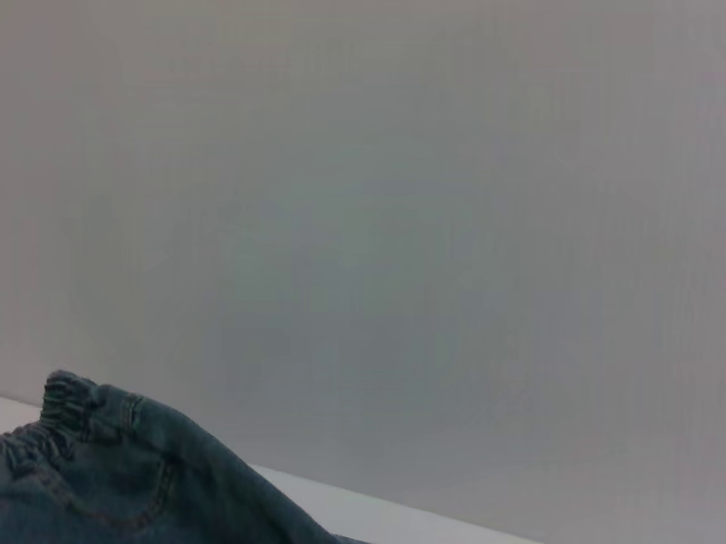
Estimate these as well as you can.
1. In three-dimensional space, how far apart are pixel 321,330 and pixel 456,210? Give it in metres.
0.126
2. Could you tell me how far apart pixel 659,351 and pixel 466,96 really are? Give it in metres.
0.177
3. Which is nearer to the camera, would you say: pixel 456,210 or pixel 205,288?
pixel 456,210
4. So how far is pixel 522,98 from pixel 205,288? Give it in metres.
0.252
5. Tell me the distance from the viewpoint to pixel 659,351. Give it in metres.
0.382
